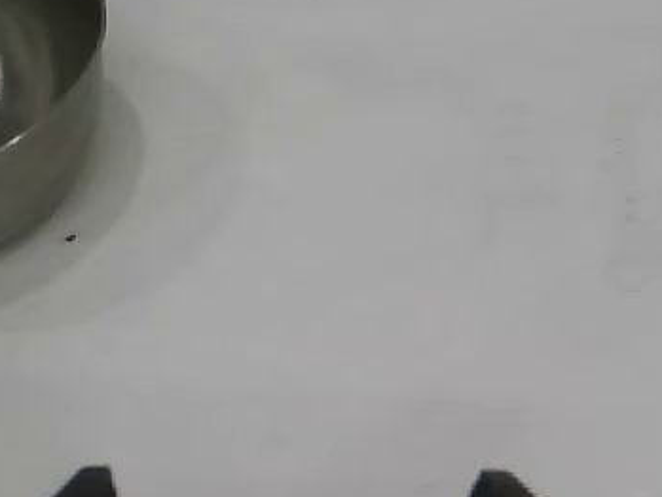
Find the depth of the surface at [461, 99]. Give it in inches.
19.7in

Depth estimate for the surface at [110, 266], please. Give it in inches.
17.0in

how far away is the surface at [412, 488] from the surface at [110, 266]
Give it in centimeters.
17.1cm

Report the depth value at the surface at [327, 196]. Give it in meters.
0.455m

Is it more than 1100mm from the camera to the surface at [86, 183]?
No

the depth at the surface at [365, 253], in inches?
16.9in

